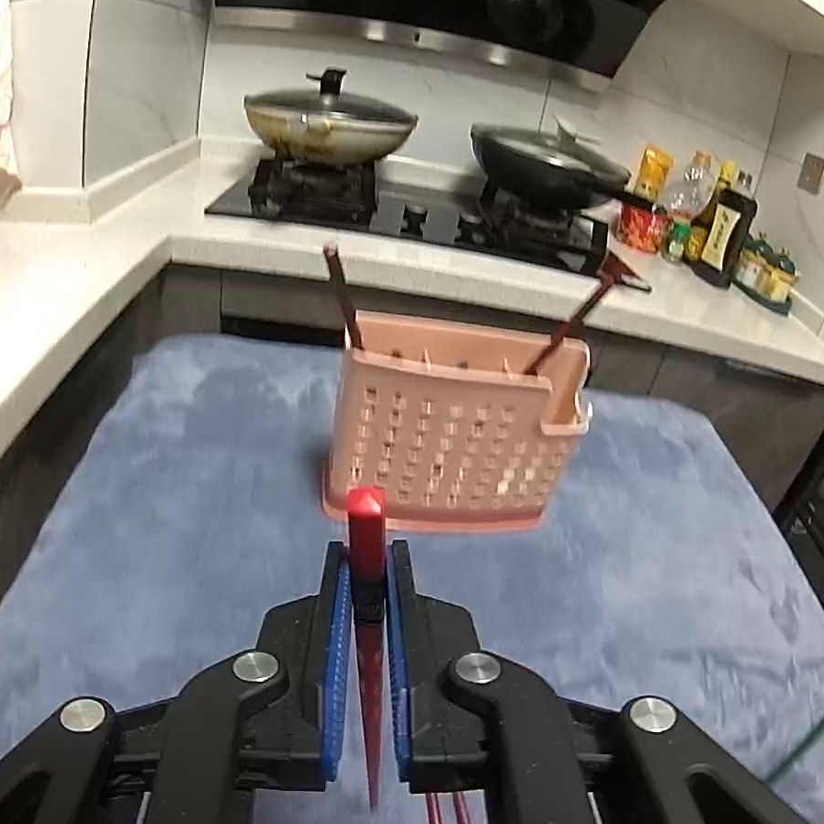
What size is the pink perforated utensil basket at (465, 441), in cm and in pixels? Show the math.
True size ≈ 15.9 cm
Opposite edges: (446, 530), (473, 326)
Apparent size = sqrt((473 - 446)^2 + (530 - 326)^2) = 206 px
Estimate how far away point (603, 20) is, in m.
0.879
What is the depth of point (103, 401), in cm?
62.3
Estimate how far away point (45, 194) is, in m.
0.687
